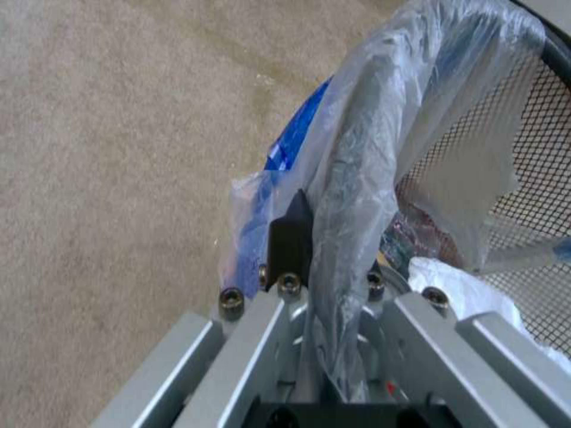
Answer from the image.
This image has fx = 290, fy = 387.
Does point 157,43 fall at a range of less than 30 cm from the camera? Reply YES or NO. NO
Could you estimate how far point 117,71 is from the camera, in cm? Roughly 53.6 cm.
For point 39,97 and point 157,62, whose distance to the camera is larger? Point 157,62 lies farther out.
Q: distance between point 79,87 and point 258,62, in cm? Just about 35.5 cm.
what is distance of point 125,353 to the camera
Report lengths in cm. It's about 41.0 cm away.
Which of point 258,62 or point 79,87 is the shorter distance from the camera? I'd say point 79,87.
